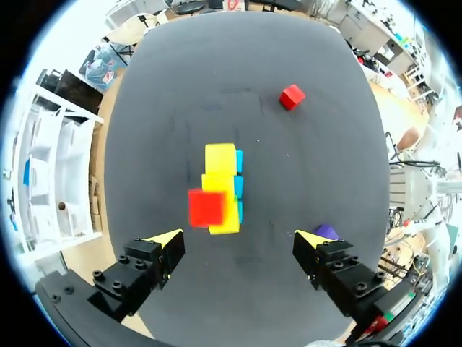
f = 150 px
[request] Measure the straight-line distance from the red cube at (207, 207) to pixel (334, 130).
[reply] 27.0 centimetres
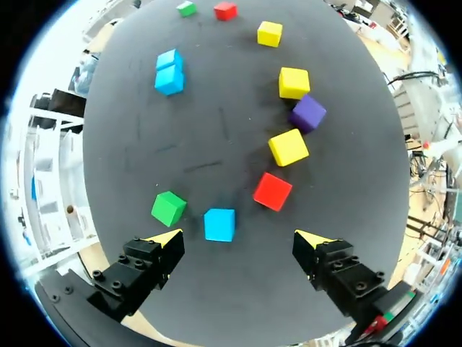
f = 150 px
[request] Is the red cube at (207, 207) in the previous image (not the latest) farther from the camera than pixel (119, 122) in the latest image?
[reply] no
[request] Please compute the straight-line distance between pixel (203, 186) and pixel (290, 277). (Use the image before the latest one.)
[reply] 23.8 centimetres
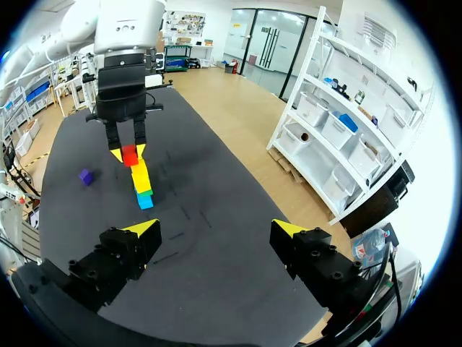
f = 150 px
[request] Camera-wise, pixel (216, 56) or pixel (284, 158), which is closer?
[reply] pixel (284, 158)
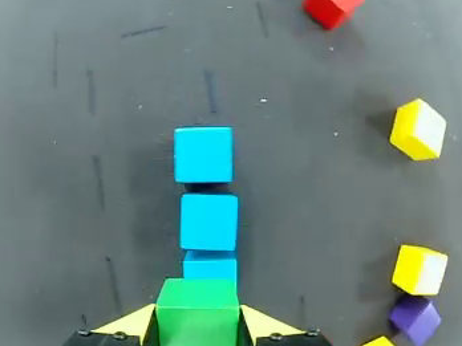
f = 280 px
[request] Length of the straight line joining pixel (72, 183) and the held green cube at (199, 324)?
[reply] 14.2 centimetres
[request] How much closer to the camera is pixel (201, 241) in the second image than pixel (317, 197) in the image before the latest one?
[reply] 117.0 centimetres
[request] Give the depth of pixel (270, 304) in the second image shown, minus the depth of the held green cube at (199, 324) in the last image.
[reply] 9.4 centimetres
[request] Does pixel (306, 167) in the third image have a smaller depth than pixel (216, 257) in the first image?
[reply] no
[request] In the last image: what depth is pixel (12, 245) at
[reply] 16.9 centimetres
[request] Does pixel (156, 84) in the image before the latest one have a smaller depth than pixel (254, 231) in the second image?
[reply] no
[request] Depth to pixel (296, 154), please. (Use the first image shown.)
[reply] 24.1 centimetres
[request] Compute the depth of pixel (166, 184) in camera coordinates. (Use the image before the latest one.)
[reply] 36.4 centimetres
